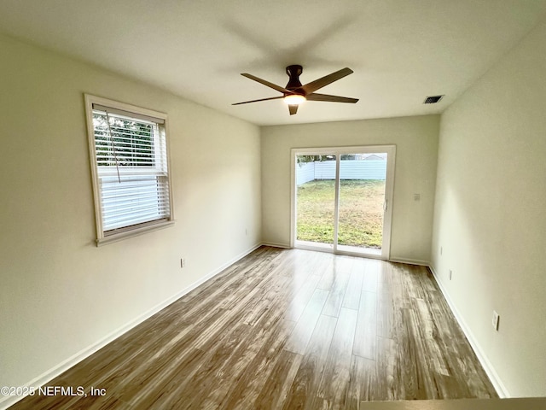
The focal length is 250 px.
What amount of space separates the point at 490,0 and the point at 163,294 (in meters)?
3.57

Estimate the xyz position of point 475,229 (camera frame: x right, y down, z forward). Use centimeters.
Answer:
(186, 22, 232)

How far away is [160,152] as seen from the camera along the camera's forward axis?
2.84 metres

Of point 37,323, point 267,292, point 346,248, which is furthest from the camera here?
point 346,248

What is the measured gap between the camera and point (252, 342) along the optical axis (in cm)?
230

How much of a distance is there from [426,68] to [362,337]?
2.49 m

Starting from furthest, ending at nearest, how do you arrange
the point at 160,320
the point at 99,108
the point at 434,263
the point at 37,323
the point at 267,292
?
the point at 434,263, the point at 267,292, the point at 160,320, the point at 99,108, the point at 37,323

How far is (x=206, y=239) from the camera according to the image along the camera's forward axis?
3.62 meters

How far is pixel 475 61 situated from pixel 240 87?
2085 mm

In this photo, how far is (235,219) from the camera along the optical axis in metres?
4.34

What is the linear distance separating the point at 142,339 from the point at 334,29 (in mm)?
2971

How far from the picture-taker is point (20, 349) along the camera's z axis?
1766 millimetres

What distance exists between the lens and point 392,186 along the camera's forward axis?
4242mm

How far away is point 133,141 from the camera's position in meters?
2.55

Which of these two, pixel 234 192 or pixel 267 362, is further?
pixel 234 192

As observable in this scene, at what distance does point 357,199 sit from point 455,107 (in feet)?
6.41

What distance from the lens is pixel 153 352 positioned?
7.20 ft

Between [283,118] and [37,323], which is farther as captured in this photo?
[283,118]

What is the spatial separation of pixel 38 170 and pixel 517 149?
3.32 metres

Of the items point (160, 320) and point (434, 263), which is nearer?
point (160, 320)

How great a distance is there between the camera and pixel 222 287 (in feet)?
11.2

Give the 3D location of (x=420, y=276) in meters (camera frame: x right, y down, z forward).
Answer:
(2.19, 1.06, 3.76)

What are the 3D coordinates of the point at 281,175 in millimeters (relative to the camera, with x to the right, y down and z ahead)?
(177, -582, 4992)
